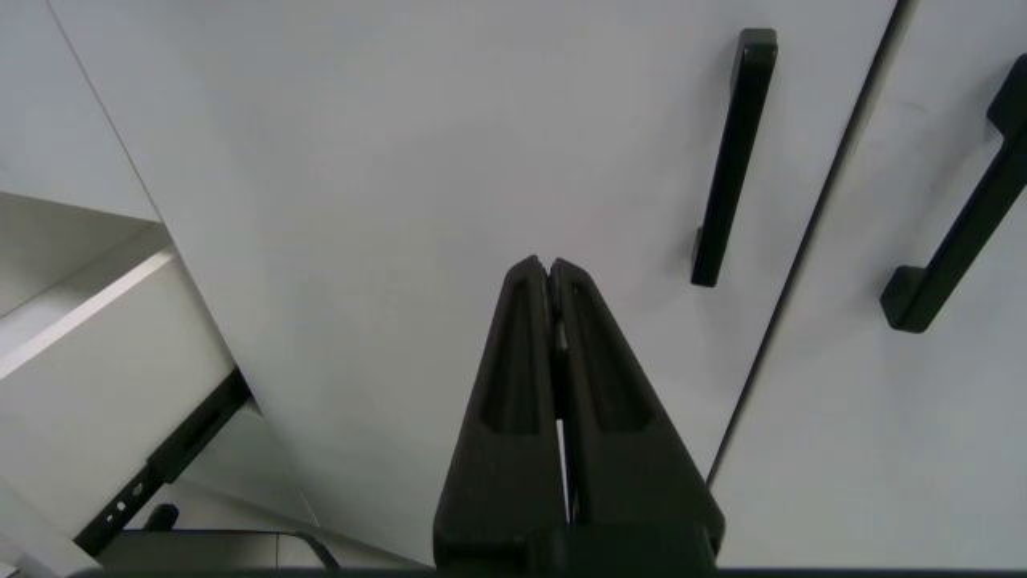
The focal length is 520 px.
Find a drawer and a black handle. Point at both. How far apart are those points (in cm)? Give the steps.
Drawer: pixel (116, 360), depth ~ 36.3 cm
Black handle: pixel (758, 39), depth ~ 15.9 cm
Offset across the image ~ 37.8 cm
Depth offset = 36.3 - 15.9 = 20.4 cm
Total distance = sqrt(offset across the image**2 + depth offset**2) = sqrt(37.8**2 + 20.4**2) = 43.0 cm
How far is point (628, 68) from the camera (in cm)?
18.5
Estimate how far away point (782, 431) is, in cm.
27.6
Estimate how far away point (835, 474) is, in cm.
28.5
